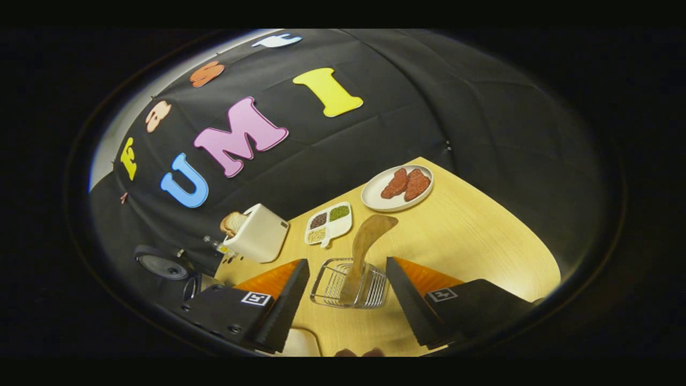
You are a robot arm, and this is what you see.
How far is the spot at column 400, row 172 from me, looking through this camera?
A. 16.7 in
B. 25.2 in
A
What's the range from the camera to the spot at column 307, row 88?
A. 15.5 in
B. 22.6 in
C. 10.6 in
A
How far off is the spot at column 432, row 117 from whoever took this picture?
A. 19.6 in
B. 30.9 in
A
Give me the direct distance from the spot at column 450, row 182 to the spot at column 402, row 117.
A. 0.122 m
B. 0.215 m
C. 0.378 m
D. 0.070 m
C
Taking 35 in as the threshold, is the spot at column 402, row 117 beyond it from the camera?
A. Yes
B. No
B
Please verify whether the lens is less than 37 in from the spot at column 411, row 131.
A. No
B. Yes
B
